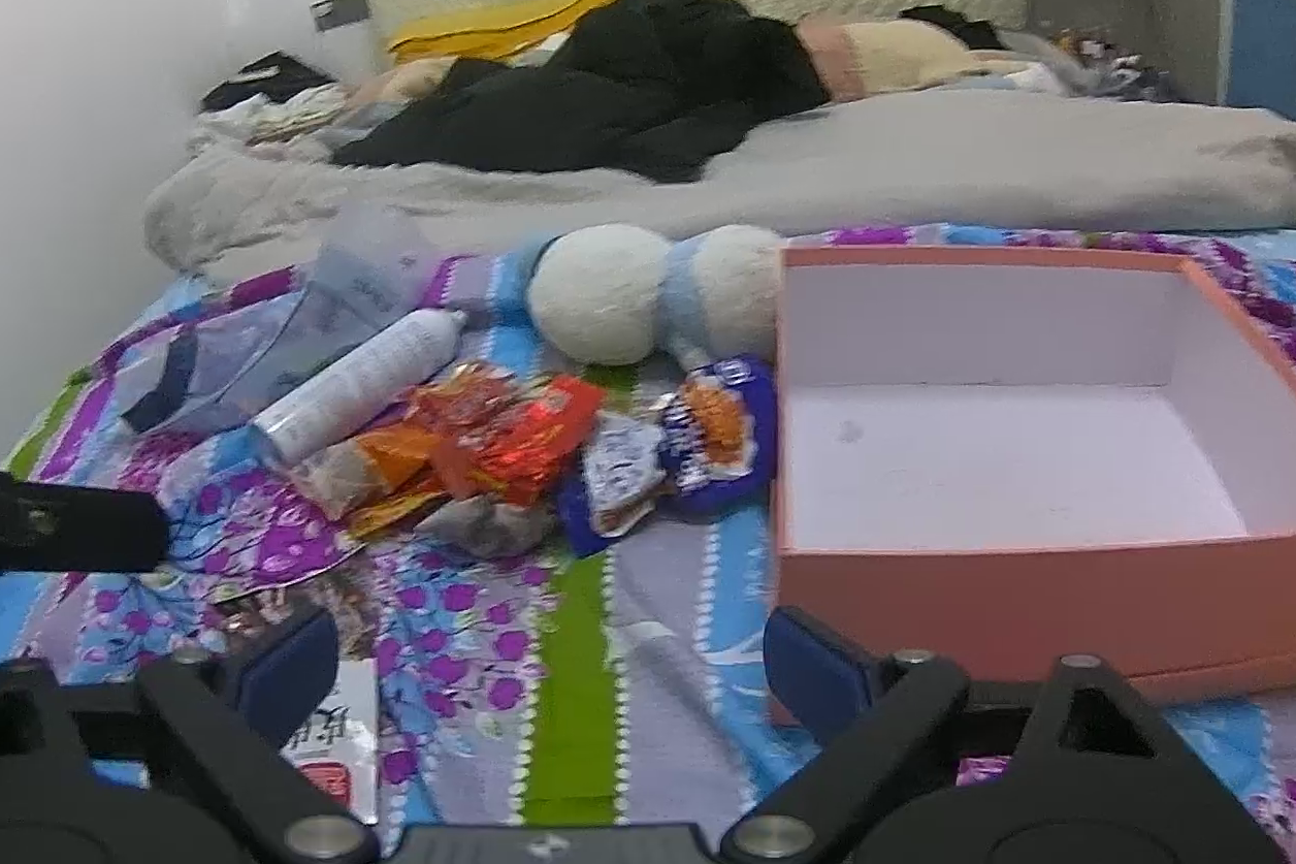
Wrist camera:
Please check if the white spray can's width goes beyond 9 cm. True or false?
False.
